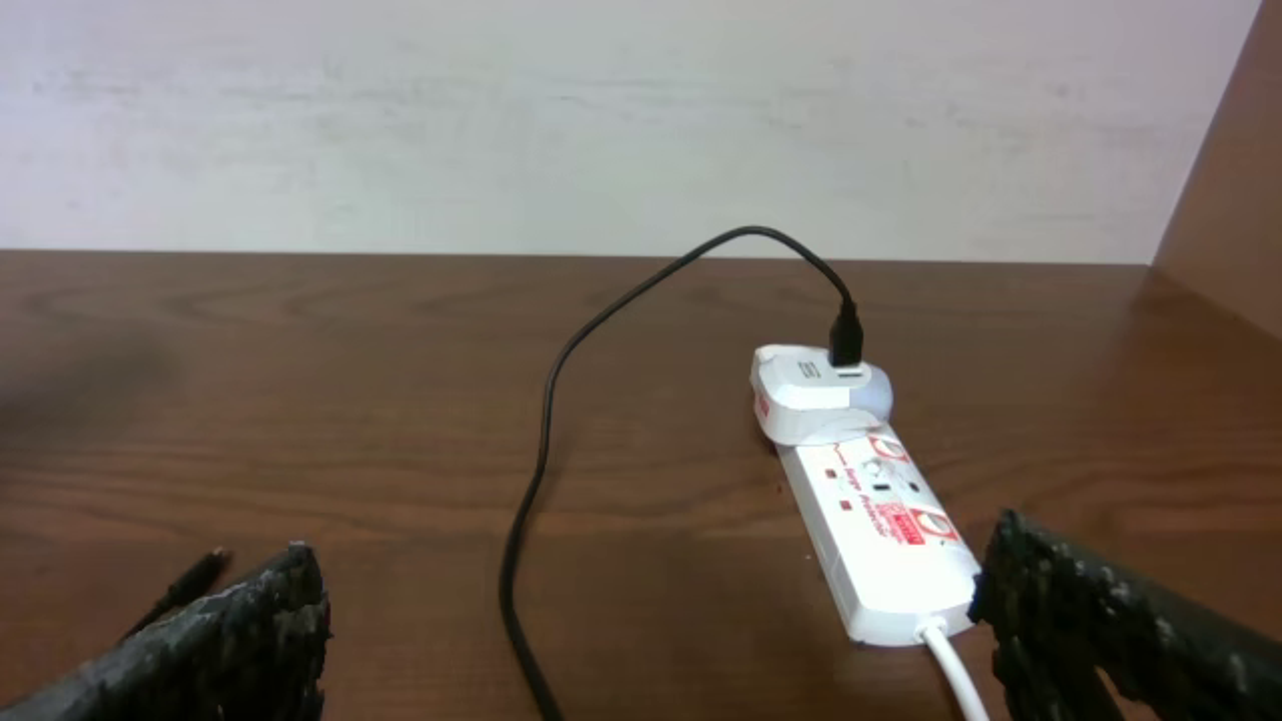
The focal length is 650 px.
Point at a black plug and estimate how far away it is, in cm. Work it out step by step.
Position in the image: (848, 329)
Edge pixels: (846, 301), (846, 365)
Span in pixels = 365 - 301 = 64 px
True span ≈ 3.4 cm
Depth = focal length · true span / span in pixels = 650 · 3.4 / 64 = 34.5 cm
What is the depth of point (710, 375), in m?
0.448
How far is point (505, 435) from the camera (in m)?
0.385
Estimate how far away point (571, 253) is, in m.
0.618
